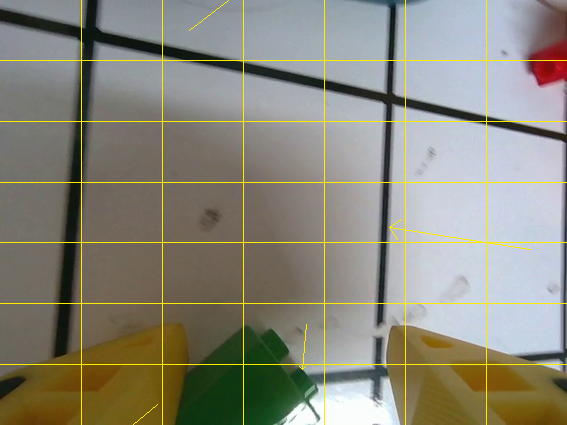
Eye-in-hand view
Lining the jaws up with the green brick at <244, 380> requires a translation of 11 mm left and 8 mm down.
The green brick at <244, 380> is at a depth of 92 mm.
